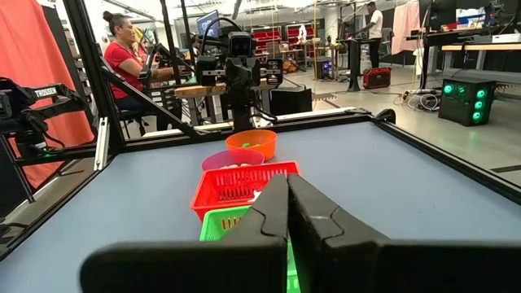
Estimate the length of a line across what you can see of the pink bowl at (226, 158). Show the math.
True size ≈ 11.6 cm
Opposite edges: (203, 162), (263, 155)
Size in the image = √((263 − 203)² + (162 − 155)²) = 60 px
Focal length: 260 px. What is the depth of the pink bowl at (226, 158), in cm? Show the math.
Distance = focal length × true size ÷ size in the image = 260 × 11.6 ÷ 60 = 50.3 cm
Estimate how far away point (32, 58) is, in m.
2.484
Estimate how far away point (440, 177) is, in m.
0.433
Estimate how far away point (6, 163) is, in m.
2.075
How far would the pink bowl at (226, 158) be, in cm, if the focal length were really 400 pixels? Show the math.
Distance = focal length × true size ÷ size in the image = 400 × 11.6 ÷ 60 = 77.3 cm
